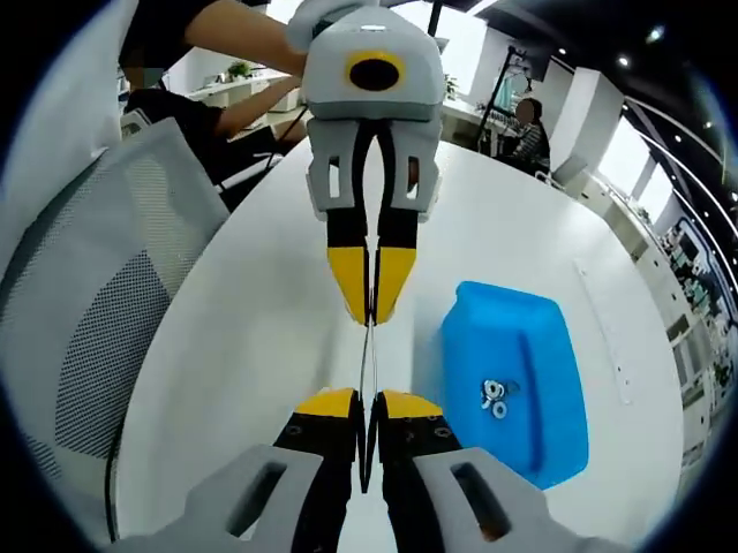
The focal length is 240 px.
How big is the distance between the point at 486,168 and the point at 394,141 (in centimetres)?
55.7

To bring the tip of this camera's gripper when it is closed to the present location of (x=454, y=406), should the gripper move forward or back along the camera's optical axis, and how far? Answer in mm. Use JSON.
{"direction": "forward", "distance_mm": 27}

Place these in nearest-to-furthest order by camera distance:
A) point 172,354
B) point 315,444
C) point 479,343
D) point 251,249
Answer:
point 315,444 → point 172,354 → point 479,343 → point 251,249

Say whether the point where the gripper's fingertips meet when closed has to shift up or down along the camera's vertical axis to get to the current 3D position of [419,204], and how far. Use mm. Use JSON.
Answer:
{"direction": "up", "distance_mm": 105}

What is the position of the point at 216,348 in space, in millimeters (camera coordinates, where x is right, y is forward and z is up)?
(-125, 165, -55)

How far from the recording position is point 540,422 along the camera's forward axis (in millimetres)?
155

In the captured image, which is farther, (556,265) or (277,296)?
(556,265)

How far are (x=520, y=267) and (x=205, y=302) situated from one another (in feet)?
1.251

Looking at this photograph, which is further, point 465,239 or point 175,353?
point 465,239

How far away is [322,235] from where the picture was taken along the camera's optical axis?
268 mm

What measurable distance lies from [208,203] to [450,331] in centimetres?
30.2

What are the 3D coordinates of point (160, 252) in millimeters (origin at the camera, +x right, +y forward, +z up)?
(-226, 191, 31)

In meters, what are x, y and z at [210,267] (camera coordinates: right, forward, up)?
(-0.165, 0.213, 0.014)

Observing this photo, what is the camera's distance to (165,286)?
0.196 meters

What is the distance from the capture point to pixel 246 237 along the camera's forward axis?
248 mm

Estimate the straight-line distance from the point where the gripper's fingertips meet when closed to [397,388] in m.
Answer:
0.054

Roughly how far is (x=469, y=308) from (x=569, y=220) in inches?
23.58

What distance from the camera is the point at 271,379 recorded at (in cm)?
16.0

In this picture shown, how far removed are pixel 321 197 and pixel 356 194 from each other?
2.0 centimetres

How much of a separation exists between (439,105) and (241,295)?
0.701 feet

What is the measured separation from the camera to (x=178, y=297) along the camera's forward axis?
0.602ft

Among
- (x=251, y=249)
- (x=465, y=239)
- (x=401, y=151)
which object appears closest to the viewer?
(x=401, y=151)

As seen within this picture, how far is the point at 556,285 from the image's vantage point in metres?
0.291

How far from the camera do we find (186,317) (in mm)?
174

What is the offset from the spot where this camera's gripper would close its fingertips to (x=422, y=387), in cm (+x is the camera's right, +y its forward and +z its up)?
(3.7, 5.1, -2.2)

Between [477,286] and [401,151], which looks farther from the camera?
[477,286]

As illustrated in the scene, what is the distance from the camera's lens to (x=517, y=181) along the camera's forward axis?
0.555 meters
